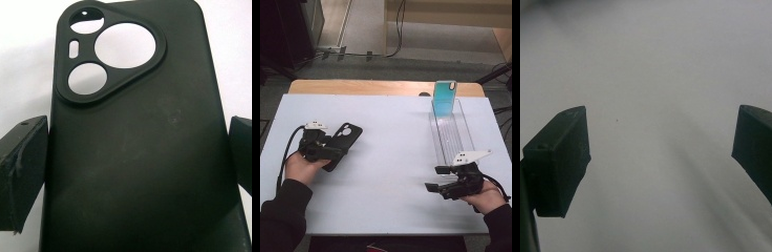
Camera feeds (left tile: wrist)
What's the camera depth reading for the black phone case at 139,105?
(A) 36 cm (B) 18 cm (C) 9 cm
C
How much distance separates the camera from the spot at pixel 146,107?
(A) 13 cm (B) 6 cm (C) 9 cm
C
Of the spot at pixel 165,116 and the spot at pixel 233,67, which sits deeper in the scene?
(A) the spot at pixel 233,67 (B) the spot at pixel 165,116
A
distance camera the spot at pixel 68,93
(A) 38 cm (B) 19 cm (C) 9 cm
C
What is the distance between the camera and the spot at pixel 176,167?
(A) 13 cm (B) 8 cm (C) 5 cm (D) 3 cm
B
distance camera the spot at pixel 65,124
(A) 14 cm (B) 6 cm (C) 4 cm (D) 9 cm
D
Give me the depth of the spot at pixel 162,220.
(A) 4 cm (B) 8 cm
B
